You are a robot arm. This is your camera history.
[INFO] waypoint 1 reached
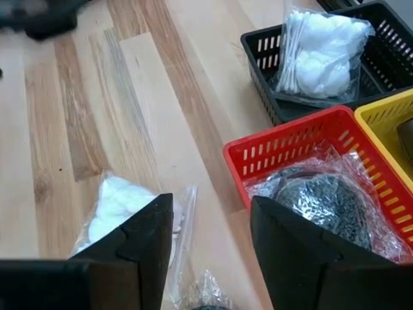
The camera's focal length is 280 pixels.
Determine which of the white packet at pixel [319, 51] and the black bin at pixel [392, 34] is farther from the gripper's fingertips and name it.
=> the black bin
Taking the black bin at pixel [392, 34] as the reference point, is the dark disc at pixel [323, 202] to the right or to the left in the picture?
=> left
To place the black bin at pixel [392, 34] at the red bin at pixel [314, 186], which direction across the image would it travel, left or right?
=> left
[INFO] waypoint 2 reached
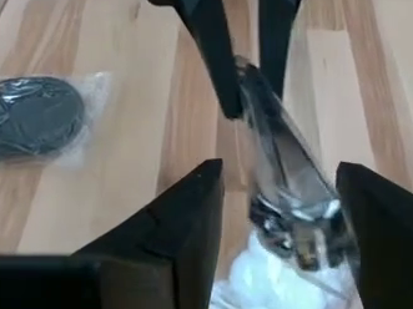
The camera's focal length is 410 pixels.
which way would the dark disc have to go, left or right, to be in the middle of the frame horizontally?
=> right
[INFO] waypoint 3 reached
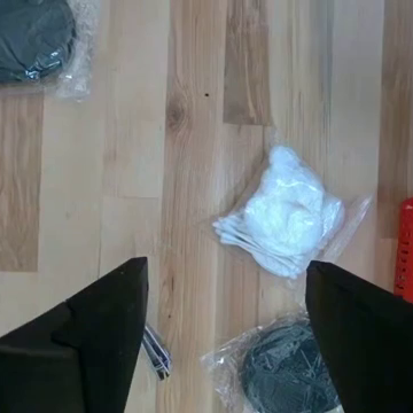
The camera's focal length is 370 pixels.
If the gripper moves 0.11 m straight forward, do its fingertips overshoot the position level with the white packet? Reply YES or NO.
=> NO
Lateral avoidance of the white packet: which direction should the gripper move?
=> left
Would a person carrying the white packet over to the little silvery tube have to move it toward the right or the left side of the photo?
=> left
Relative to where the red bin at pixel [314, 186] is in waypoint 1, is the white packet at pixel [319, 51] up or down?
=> up
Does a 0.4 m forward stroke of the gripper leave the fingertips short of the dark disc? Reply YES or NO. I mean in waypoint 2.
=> NO
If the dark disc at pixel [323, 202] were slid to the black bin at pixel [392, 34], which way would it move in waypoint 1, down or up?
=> up
